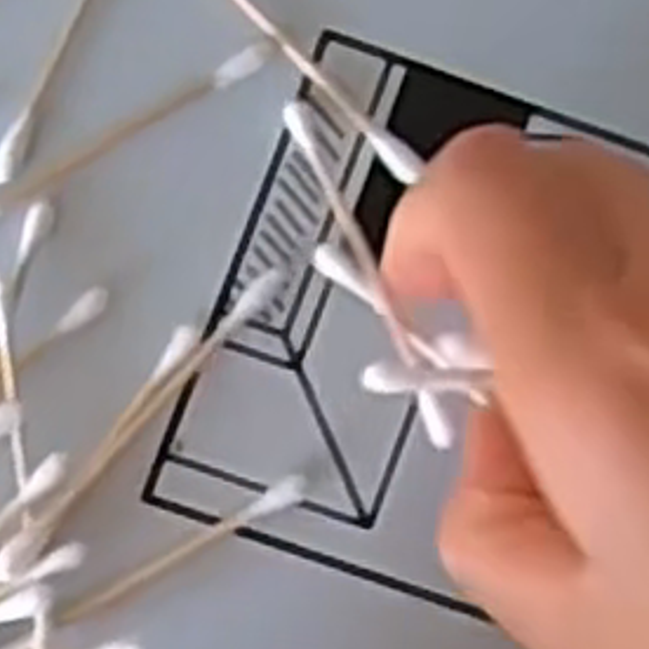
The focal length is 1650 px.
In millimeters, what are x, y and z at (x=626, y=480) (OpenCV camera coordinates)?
(38, 20, 211)

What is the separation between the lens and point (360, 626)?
34.6cm

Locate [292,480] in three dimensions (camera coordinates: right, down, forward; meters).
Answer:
(-0.006, 0.028, 0.300)

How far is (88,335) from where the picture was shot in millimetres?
295

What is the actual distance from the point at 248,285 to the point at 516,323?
0.089 meters

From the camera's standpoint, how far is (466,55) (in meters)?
0.306

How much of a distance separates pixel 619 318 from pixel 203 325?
104mm

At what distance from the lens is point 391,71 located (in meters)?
0.304

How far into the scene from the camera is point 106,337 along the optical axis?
0.296 m

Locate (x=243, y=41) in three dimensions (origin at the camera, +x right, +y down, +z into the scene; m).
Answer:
(-0.015, -0.052, 0.298)

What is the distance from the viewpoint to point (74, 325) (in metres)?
0.295

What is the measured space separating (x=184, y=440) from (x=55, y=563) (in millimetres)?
32

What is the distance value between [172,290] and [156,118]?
3.1cm

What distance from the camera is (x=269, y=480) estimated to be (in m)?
0.302

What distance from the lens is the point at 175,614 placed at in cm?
33.8

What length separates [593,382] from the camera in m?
0.212
